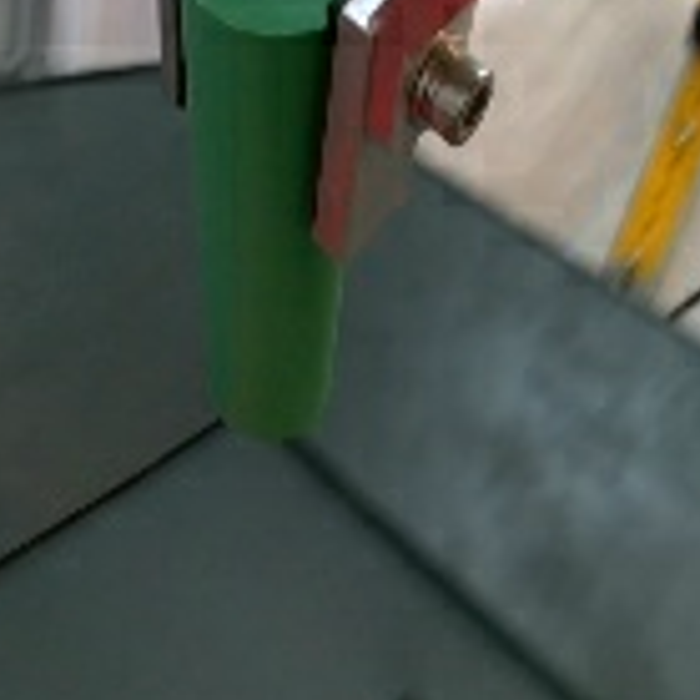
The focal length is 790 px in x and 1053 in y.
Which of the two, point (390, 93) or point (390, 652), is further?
point (390, 652)

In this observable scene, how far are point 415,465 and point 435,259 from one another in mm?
127

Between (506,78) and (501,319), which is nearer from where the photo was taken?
(501,319)

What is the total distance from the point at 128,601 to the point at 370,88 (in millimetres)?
405

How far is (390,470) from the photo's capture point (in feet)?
1.940

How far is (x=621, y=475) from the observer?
0.568m

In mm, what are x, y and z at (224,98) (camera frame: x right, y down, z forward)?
(-20, -29, 120)

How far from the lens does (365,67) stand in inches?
4.30

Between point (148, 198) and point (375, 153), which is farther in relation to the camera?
point (148, 198)

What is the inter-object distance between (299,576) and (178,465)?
10.6cm

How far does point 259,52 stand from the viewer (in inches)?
4.44

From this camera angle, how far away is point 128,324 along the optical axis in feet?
1.750

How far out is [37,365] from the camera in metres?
0.473

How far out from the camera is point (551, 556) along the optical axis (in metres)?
0.559

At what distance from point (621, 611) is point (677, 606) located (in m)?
0.033

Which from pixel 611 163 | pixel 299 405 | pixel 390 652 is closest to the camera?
pixel 299 405

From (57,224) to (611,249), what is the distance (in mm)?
428

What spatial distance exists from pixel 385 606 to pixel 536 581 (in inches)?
4.00

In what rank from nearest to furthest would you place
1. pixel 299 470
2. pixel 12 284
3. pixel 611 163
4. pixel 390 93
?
pixel 390 93
pixel 12 284
pixel 299 470
pixel 611 163

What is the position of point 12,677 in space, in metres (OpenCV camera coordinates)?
(-0.179, 0.132, 0.405)

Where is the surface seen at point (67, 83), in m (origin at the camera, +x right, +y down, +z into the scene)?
(-0.194, -0.139, 0.517)

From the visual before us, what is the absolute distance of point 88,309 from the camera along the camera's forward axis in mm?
508

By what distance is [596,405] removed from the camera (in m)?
0.585
